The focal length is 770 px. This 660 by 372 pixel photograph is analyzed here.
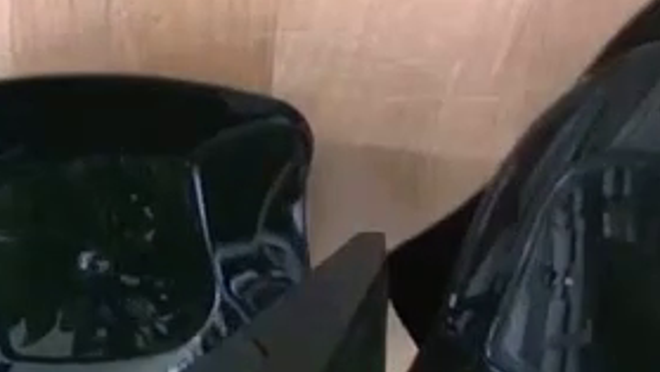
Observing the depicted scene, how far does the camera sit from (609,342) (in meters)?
0.098

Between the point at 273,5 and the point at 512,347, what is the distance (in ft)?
0.242

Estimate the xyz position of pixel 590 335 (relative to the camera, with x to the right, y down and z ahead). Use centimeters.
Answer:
(3.6, 2.1, 10.5)

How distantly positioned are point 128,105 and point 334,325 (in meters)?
0.065

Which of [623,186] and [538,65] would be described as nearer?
[623,186]

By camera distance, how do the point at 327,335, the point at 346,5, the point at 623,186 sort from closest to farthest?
the point at 327,335 → the point at 623,186 → the point at 346,5

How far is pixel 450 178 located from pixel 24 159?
7.6 centimetres

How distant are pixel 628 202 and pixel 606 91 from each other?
18 millimetres

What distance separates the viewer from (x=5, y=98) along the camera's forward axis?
127mm

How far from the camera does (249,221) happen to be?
0.444 ft

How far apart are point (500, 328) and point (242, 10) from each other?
7.3 centimetres

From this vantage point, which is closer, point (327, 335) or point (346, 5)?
point (327, 335)

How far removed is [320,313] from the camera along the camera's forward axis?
0.081 m

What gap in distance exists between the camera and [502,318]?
10.7 cm

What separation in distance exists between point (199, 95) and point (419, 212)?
51 mm

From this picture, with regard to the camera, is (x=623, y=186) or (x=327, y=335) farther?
(x=623, y=186)

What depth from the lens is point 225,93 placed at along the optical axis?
126 mm

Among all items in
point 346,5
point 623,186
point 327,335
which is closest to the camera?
point 327,335

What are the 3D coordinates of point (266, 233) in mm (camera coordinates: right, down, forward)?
(-10, 8, 135)

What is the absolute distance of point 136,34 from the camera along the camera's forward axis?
14.3 centimetres

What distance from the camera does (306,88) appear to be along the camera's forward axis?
0.478 ft

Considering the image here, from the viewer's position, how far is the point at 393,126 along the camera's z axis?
147mm

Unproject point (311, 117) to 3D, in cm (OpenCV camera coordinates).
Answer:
(-0.3, -1.3, 14.8)
